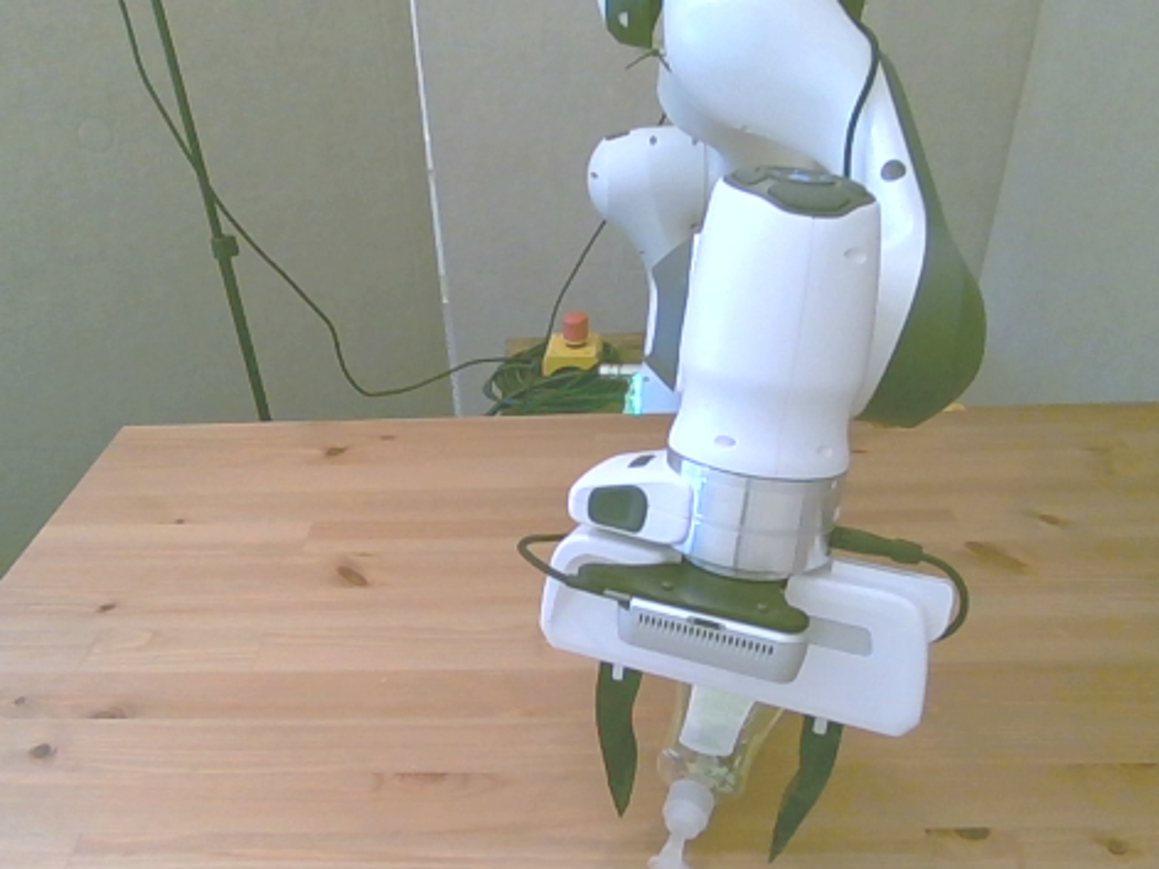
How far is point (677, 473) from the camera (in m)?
0.461
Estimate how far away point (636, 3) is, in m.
0.740
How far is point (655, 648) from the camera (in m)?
0.505
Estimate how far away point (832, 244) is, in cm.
40.8
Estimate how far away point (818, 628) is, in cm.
47.2
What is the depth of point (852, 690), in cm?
47.1
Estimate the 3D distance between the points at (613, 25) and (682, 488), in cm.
48.3
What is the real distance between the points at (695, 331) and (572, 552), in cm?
13.2
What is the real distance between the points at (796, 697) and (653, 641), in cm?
7.6
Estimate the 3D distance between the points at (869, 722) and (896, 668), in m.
0.033
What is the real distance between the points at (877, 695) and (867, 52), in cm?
38.6
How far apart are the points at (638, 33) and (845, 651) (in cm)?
53.6
